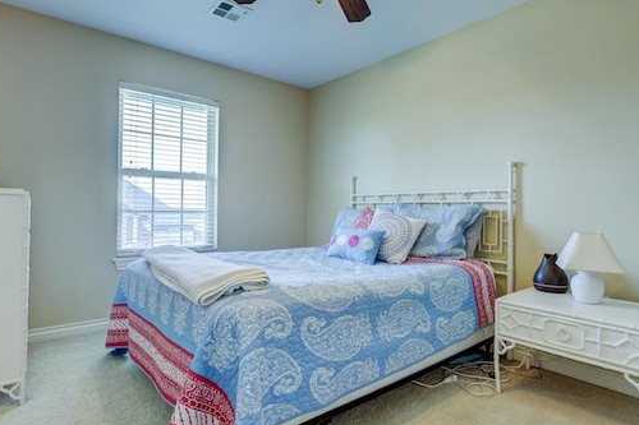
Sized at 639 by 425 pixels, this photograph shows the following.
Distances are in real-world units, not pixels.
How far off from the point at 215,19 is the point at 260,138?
1.45 meters

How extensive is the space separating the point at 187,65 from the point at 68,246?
6.60ft

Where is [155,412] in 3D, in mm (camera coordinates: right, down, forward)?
(-864, 1053, 1861)

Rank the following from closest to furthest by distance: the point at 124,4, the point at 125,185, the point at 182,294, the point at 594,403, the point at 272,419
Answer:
1. the point at 272,419
2. the point at 182,294
3. the point at 594,403
4. the point at 124,4
5. the point at 125,185

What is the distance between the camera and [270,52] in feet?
11.4

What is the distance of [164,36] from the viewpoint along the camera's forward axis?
312 cm

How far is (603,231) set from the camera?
2313mm

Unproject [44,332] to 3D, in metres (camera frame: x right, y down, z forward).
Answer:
(-2.21, 0.96, 2.81)

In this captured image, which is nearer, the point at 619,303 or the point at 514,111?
the point at 619,303

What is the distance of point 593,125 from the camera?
237 centimetres

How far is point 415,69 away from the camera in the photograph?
3.33 meters

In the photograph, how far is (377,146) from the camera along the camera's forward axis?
369cm

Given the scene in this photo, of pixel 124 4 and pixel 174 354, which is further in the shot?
pixel 124 4

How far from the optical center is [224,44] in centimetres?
327

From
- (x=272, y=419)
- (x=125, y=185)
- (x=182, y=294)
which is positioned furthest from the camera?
(x=125, y=185)

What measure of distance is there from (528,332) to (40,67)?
394cm

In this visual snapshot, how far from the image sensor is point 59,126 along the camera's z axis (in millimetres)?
2882

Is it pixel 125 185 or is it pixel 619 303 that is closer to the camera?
pixel 619 303

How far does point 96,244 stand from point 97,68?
1.53 meters

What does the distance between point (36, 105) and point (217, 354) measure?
2757 mm

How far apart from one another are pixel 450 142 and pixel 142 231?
2896mm

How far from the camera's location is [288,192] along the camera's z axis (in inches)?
172

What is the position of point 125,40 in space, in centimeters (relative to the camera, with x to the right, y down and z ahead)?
(-175, -156, 318)
